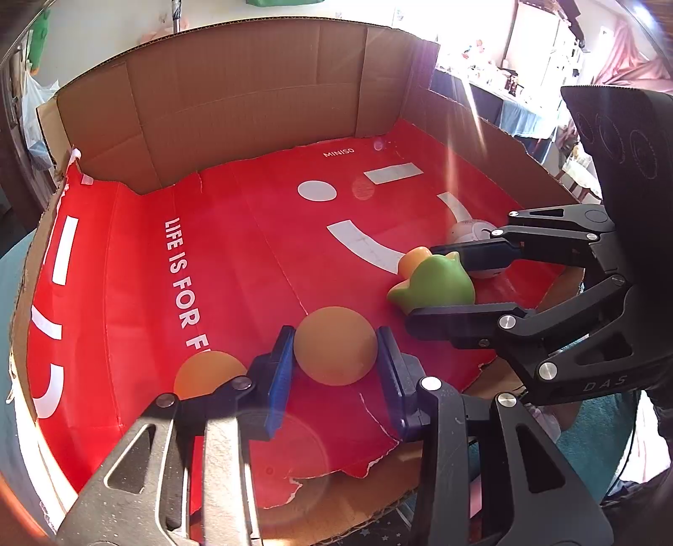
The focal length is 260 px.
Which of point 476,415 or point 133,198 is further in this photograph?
point 133,198

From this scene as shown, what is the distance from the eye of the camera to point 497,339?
84mm

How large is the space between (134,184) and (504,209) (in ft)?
1.10

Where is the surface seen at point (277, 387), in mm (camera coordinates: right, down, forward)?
(-19, 40, 79)

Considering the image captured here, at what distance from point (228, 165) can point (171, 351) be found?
0.565ft

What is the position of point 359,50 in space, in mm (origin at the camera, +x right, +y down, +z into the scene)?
(25, -208, 181)

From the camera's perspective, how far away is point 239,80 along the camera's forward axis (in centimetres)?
16.1

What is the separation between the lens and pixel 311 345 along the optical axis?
10.6 centimetres

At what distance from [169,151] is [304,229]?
0.469 ft

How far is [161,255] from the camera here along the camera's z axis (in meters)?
0.15

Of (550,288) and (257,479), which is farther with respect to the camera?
(550,288)

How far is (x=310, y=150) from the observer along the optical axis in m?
0.24

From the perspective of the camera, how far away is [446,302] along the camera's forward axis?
116 millimetres

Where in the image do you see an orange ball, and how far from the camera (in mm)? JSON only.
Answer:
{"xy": [335, 345], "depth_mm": 107}

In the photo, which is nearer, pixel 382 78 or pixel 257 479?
pixel 257 479

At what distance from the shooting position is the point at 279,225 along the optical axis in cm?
17.3

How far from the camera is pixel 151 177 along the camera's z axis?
17.9 cm

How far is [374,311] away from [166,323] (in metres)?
0.12
